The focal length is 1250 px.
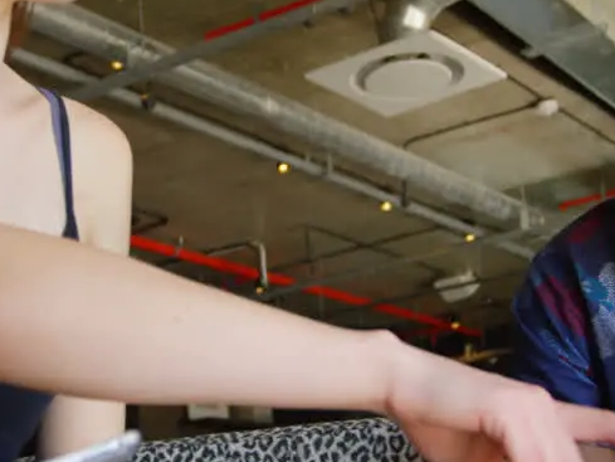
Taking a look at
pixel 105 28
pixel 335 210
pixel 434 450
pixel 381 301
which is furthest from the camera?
pixel 381 301

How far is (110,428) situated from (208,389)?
560 mm

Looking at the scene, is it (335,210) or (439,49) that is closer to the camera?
(439,49)

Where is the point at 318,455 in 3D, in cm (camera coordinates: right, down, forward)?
(1, 28, 159)

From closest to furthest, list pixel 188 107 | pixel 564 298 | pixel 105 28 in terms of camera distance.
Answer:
pixel 564 298
pixel 105 28
pixel 188 107

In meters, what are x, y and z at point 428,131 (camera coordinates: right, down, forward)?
(0.72, -0.59, 7.43)

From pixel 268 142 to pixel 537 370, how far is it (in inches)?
236

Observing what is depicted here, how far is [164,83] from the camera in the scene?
6.00 metres

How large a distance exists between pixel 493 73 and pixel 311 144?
1.98 m

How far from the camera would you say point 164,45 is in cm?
586

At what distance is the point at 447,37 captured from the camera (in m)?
5.66

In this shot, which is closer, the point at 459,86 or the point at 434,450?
the point at 434,450

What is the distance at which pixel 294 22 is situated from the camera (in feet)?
17.0

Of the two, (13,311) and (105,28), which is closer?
(13,311)

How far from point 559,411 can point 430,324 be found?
42.1 ft

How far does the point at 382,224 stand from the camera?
30.9 feet

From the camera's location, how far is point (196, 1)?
576cm

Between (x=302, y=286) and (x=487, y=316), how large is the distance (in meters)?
4.11

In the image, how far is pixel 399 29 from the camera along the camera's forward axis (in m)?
5.13

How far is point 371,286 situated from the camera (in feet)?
38.1

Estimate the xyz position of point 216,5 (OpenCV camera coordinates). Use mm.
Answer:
(-420, -1048, 5811)

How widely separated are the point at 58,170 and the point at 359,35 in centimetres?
511

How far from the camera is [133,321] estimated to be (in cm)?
63
